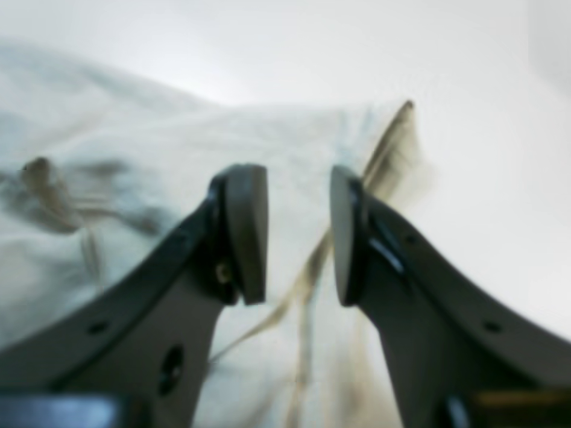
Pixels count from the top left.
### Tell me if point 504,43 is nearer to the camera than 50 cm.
Yes.

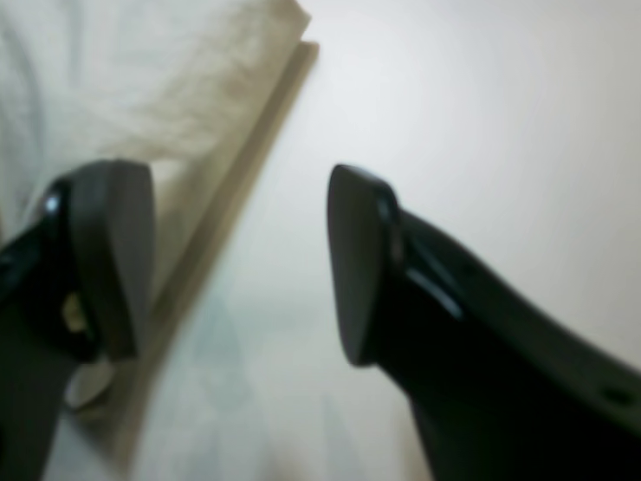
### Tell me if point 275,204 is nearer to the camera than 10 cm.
No.

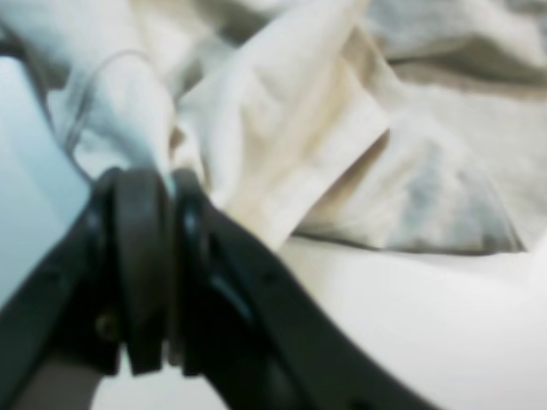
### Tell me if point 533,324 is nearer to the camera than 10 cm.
No.

